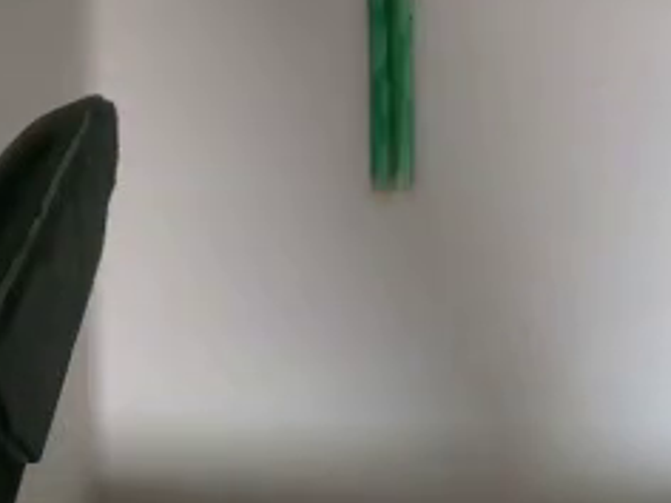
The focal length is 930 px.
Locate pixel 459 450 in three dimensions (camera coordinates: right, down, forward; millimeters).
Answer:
(42, 67, 322)

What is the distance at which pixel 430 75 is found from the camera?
299mm

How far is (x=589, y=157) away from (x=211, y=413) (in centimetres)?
15.5

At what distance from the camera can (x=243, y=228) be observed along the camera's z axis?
1.043 ft

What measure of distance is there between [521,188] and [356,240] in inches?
2.27

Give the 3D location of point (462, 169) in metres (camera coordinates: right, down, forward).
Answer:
(0.042, -0.028, 0.304)

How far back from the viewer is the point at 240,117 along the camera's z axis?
0.311 m

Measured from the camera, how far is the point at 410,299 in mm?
315

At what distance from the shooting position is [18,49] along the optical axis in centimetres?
26.8

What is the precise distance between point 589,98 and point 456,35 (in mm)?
48

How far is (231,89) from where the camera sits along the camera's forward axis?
309mm

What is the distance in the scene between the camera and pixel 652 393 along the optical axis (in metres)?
0.308

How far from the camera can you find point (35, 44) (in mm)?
276

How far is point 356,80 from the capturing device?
303 mm

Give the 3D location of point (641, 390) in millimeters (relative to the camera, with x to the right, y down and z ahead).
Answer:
(102, 46, 308)

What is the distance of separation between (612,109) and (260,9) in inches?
4.73

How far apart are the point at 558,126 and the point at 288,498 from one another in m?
0.158

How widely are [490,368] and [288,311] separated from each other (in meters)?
0.071
